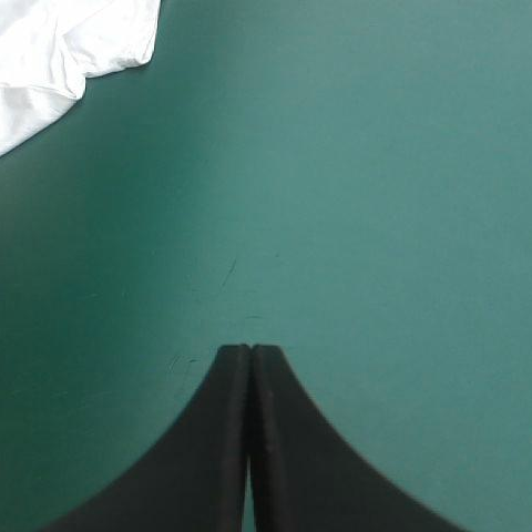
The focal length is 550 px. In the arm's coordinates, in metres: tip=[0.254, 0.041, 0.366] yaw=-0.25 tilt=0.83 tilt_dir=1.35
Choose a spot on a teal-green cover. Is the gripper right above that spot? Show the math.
Teal-green cover: pixel (411, 166)
Spot straight below the gripper: (254, 475)
Gap right in the image ≈ 0.135 m
Gap up in the image ≈ 0.251 m
Image right, in the arm's axes = (cos(yaw), sin(yaw)) = (cos(-0.25), sin(-0.25)) = (0.969, -0.247)
Image up, in the arm's axes = (-sin(yaw), cos(yaw)) = (0.247, 0.969)
Move = gap right · image right + gap up · image up = 0.135 · (0.969, -0.247) + 0.251 · (0.247, 0.969) = (0.193, 0.210) m
Goal = tip + move = (0.254, 0.041) + (0.193, 0.210) = (0.447, 0.251) m
Length of the move = √(0.193² + 0.210²) = 0.285 m
Lined up (within 0.02 m)? 0.285 ≥ 0.02, so no
